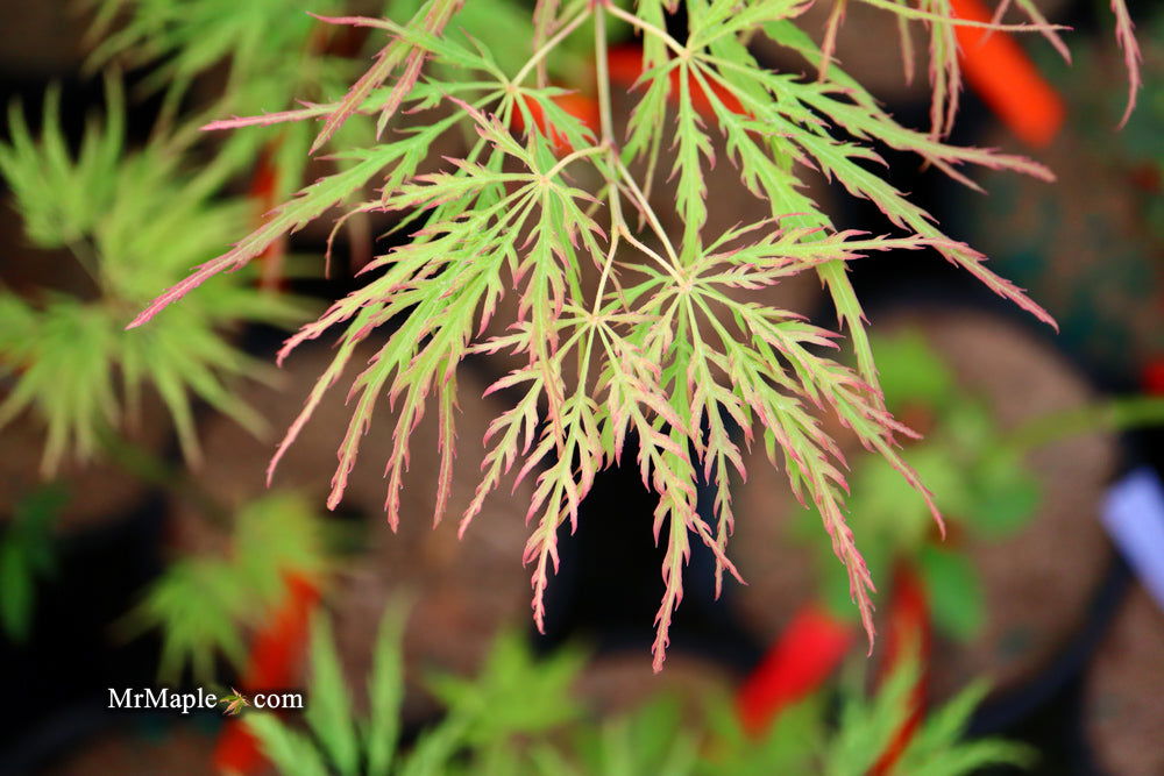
- the cluster of leaves at <955, 479> span across: 10.0 cm.
- the red object at <794, 666> / the green plant in background at <229, 585> distance: 24.3 cm.
- the red object at <794, 666> camera depth: 47.7 cm.
- max dimension of the green leaf at <952, 592>: 4.2 cm.
- the red object at <794, 666> measured width: 2.7 cm.
- point-to-point distance the cluster of leaves at <955, 479>–the green leaf at <952, 592>: 4.7 cm.
